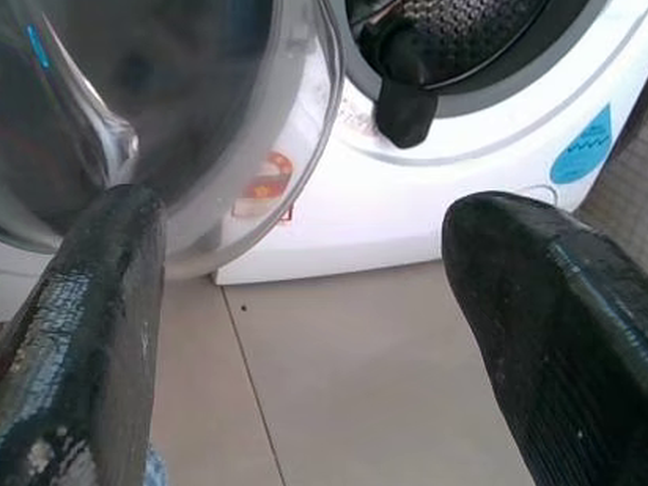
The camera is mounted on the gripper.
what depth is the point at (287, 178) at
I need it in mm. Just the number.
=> 471
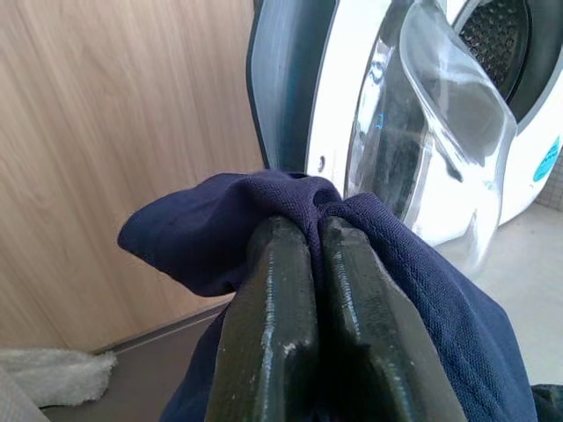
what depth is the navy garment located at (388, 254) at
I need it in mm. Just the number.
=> 91
